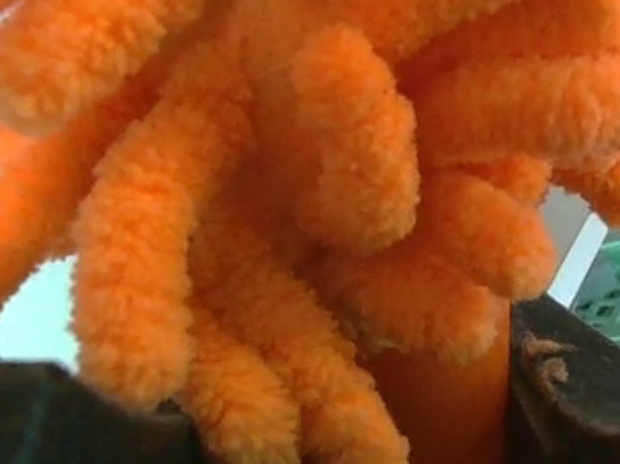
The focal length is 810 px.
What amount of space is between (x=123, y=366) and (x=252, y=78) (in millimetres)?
25

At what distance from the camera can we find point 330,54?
0.064 metres

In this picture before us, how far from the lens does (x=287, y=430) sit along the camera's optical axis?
0.066 m

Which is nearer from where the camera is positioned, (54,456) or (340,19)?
(54,456)

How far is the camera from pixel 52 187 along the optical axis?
7.3cm

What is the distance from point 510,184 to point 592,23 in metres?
0.017

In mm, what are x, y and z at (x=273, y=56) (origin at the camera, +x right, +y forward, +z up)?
(-3, 68, 15)

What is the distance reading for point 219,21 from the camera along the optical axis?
68 mm

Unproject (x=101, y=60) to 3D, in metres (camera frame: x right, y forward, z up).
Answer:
(-0.016, 0.063, 0.013)

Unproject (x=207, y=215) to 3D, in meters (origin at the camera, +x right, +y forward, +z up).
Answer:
(-0.009, 0.072, 0.002)

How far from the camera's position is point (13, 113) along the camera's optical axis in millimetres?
63

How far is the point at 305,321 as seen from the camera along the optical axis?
0.237ft

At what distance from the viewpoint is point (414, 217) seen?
2.85 inches

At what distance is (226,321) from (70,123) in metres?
0.022

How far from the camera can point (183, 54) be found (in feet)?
0.228

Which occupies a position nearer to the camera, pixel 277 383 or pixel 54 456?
pixel 54 456

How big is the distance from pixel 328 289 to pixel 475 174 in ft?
0.055

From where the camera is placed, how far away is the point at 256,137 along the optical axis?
71 mm

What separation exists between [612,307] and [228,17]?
2.030 feet

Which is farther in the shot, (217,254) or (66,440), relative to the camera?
(217,254)
